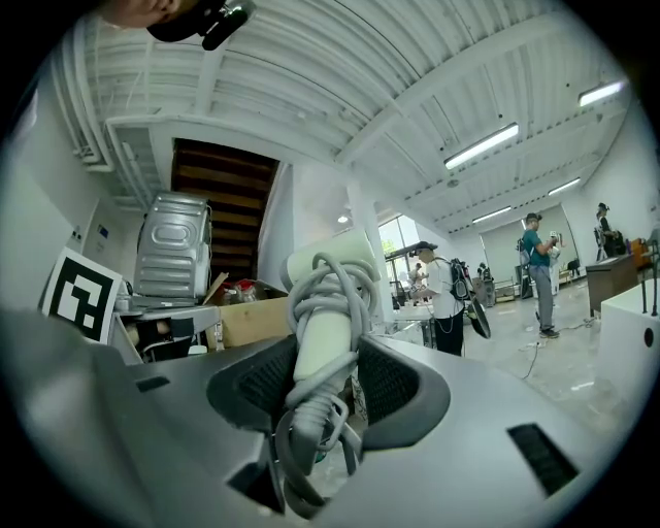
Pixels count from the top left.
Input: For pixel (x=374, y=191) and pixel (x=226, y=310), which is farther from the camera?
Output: pixel (x=374, y=191)
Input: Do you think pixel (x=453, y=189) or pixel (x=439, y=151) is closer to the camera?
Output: pixel (x=439, y=151)
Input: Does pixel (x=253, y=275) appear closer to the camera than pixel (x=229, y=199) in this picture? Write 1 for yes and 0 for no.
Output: 0
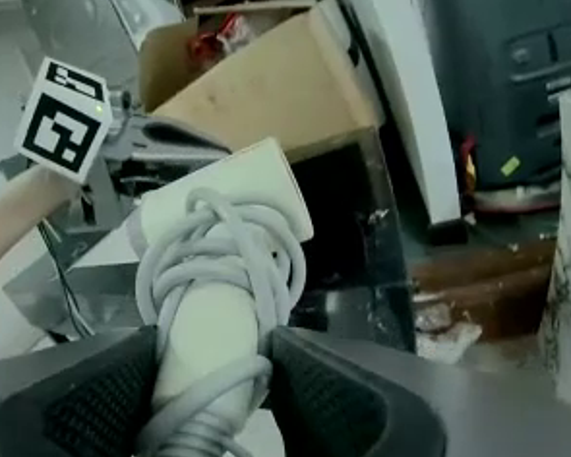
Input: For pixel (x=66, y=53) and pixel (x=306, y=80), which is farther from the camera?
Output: pixel (x=66, y=53)
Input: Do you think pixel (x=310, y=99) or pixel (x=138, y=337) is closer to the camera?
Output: pixel (x=138, y=337)
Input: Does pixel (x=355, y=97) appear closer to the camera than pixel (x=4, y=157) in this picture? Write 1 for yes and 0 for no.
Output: 1
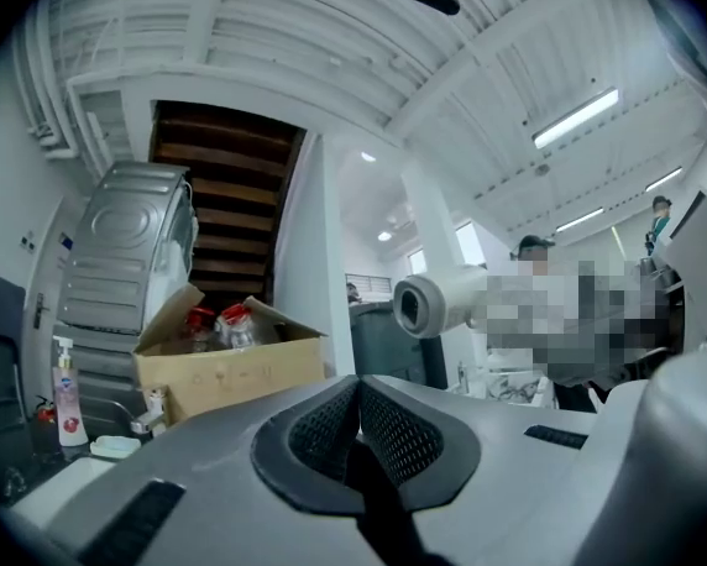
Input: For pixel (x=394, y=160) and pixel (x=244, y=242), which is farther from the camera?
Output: pixel (x=244, y=242)
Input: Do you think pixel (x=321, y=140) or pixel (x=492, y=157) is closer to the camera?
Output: pixel (x=321, y=140)
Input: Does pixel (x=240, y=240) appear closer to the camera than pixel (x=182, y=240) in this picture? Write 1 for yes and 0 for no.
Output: 0
